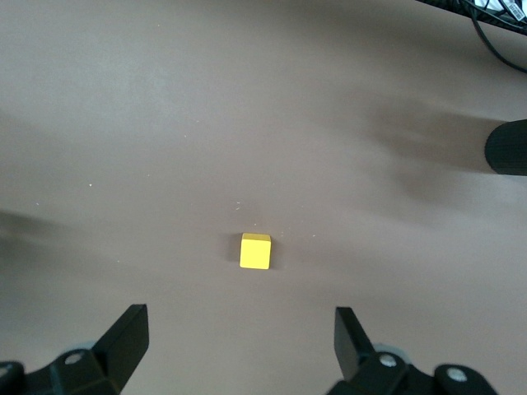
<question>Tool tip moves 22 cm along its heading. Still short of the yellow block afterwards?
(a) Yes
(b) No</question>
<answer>(a) Yes</answer>
